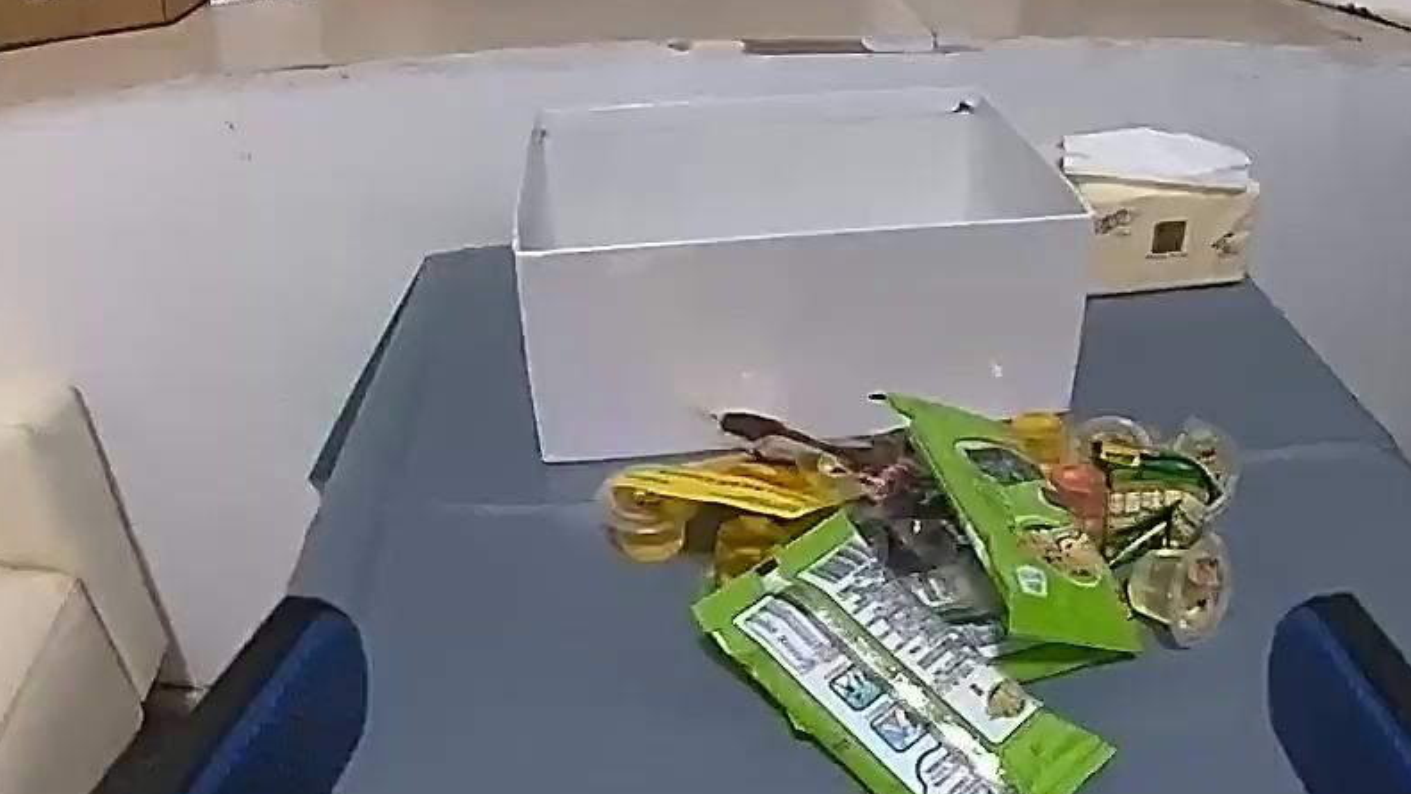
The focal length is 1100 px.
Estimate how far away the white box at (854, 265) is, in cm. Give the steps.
Actual size ~ 27.9 cm
Opposite edges: (520, 289), (1088, 249)
Size in pixels = sqrt((1088 - 520)**2 + (289 - 249)**2) = 569 px
Depth = focal length * actual size / size in pixels = 1100 * 27.9 / 569 = 53.9 cm
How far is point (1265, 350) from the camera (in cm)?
65.9
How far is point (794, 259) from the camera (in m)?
0.515
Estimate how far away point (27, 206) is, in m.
0.739
